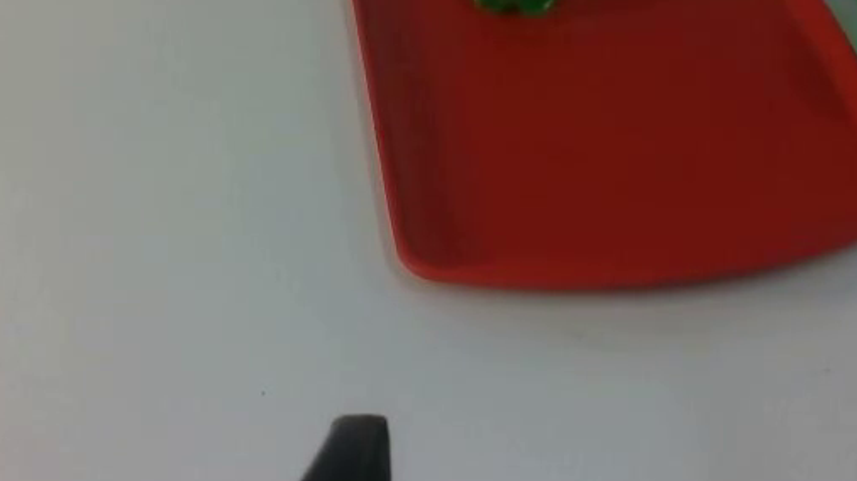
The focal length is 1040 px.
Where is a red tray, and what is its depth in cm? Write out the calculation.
Pixel: (688, 126)
Edge pixels: (368, 83), (822, 3)
Apparent size = √((822 - 368)² + (83 - 3)²) = 461 px
Real size ≈ 25.6 cm
Depth = focal length × real size / apparent size = 1040 × 25.6 / 461 = 57.8 cm
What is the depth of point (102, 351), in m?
0.455
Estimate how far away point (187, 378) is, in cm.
44.6
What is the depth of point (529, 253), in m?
0.481
